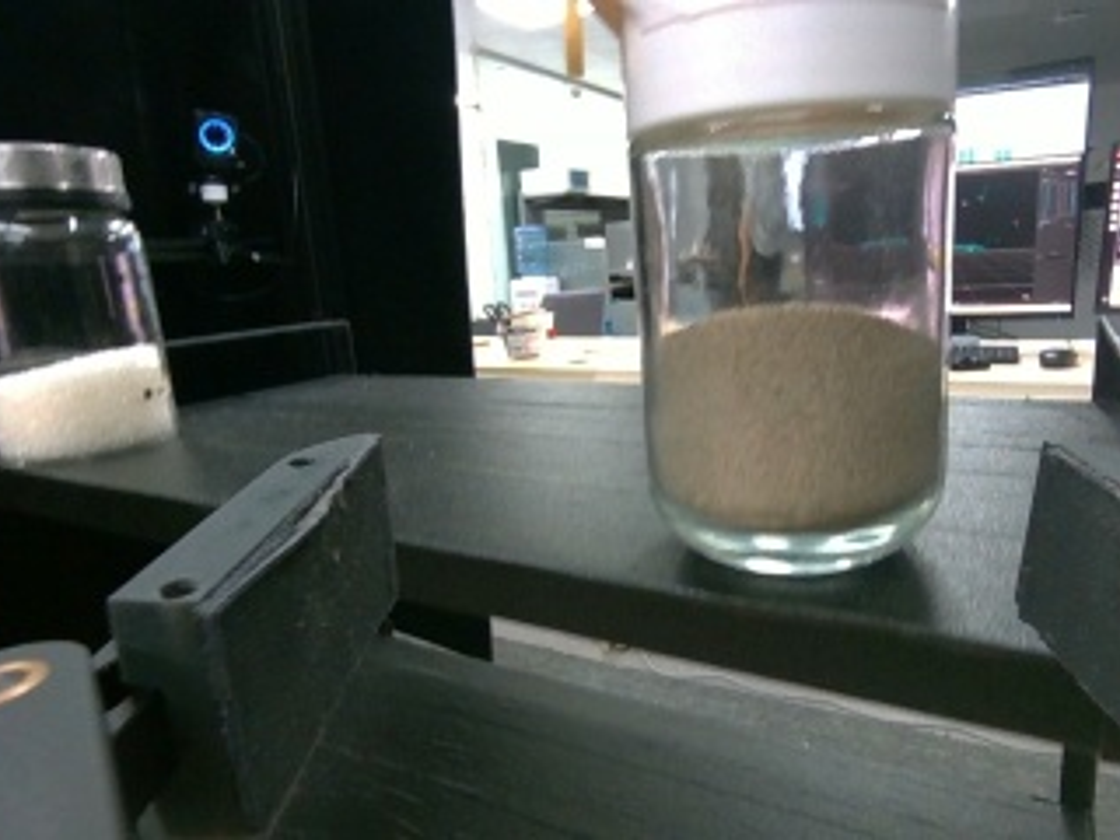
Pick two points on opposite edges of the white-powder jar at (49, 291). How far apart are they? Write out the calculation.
Actual size ≈ 9.3 cm
Opposite edges: (22, 145), (79, 451)
Apparent size = √((79 - 22)² + (451 - 145)²) = 311 px
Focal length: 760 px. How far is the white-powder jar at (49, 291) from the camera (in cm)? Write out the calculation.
Depth = focal length × actual size / apparent size = 760 × 9.3 / 311 = 22.7 cm
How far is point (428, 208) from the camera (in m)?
1.408
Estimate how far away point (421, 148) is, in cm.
138.2
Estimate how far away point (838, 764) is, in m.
0.299
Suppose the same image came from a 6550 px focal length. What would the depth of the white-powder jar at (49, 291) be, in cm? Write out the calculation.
Depth = focal length × actual size / apparent size = 6550 × 9.3 / 311 = 195.9 cm
